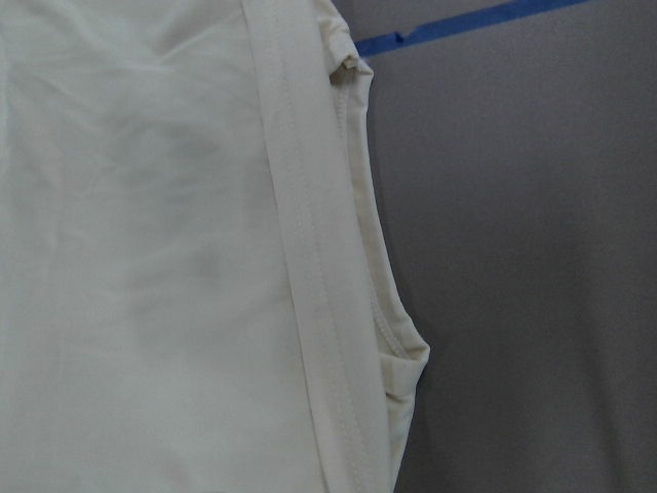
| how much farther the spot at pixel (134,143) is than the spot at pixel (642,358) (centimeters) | 5.9 |
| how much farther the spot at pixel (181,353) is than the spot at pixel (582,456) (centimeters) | 3.7 |
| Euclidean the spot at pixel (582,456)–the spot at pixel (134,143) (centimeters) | 28.6 |
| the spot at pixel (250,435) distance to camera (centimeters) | 24.5 |
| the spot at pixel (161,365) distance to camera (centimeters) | 25.8 |
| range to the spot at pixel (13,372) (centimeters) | 27.6 |
